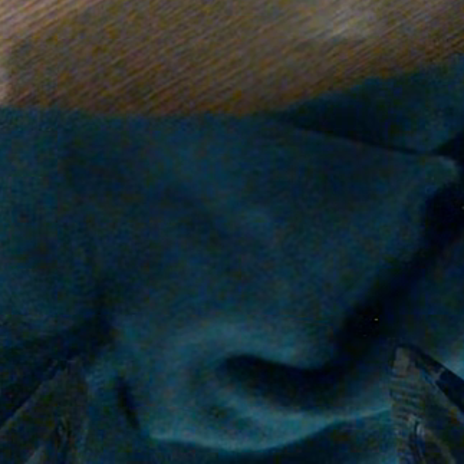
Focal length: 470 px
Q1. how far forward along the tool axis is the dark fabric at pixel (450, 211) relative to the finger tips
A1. 3.6 centimeters

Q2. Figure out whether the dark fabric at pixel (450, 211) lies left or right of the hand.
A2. right

